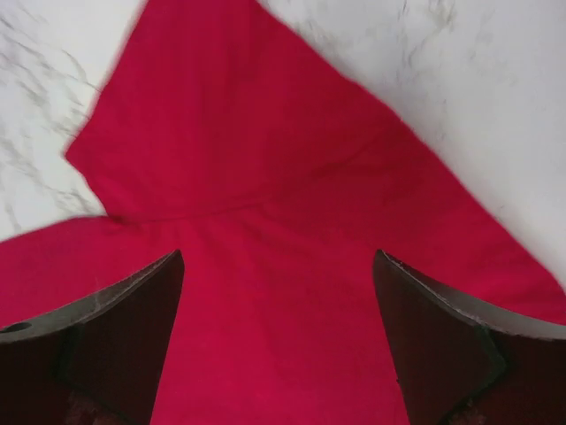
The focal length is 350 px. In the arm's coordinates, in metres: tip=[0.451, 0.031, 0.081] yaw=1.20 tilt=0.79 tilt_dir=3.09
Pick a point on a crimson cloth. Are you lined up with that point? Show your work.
Crimson cloth: pixel (226, 148)
Spot straight below the gripper: (310, 234)
Gap right in the image ≈ -0.053 m
Gap up in the image ≈ 0.053 m
Image right, in the arm's axes = (cos(yaw), sin(yaw)) = (cos(1.20), sin(1.20)) = (0.362, 0.932)
Image up, in the arm's axes = (-sin(yaw), cos(yaw)) = (-0.932, 0.362)
Move = gap right * image right + gap up * image up = -0.053 * (0.362, 0.932) + 0.053 * (-0.932, 0.362) = (-0.069, -0.030) m
Target = tip + move = (0.451, 0.031) + (-0.069, -0.030) = (0.382, 0.001) m
Length of the move = sqrt((-0.069)^2 + (-0.030)^2) = 0.075 m
Lined up (within 0.02 m)? 0.075 >= 0.02, so no
